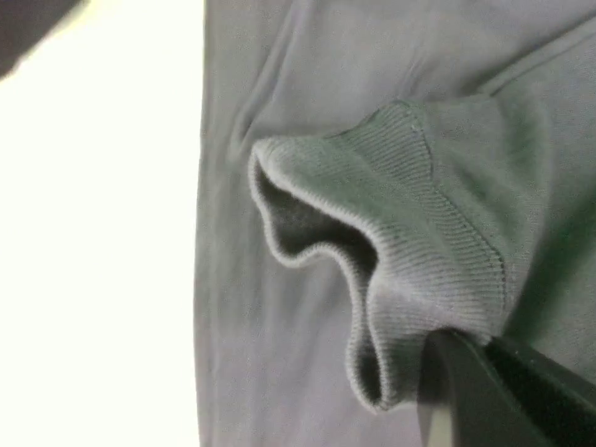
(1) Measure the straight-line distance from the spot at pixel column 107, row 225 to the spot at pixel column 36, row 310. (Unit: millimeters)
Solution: 48 mm
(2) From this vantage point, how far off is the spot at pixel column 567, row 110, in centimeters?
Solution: 22.3 cm
